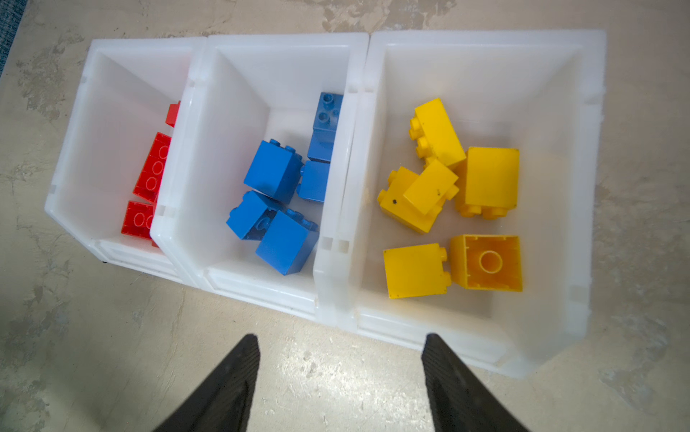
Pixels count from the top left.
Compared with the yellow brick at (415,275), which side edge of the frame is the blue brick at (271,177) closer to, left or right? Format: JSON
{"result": "left"}
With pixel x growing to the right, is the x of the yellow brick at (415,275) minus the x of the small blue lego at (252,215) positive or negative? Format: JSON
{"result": "positive"}
